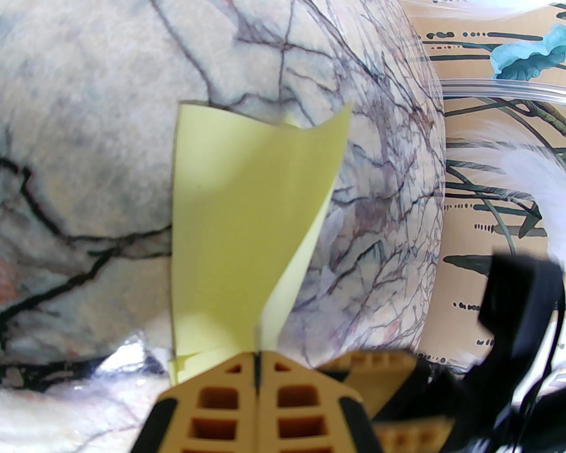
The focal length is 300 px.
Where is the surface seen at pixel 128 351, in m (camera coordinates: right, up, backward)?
(-0.048, -0.050, -0.095)

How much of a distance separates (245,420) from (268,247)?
91 millimetres

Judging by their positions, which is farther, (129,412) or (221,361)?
(221,361)

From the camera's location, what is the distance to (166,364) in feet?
0.350

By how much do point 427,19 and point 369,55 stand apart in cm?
35.3

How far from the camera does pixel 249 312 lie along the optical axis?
0.444 feet

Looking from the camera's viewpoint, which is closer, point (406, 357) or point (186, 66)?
point (186, 66)

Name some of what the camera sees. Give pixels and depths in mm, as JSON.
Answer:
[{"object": "paper plane", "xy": [247, 220], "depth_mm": 131}]

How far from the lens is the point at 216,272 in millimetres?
122

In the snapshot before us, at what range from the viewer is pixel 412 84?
1.078 feet

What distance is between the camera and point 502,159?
0.497 m

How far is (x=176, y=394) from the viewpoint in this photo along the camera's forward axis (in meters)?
0.062

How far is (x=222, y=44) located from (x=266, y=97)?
0.113ft

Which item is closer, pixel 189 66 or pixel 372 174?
pixel 189 66

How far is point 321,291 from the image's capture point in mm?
185

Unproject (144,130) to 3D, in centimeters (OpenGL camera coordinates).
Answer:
(-3.8, 3.0, -9.3)

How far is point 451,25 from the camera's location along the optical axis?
1.194 ft

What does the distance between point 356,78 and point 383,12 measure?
164 millimetres
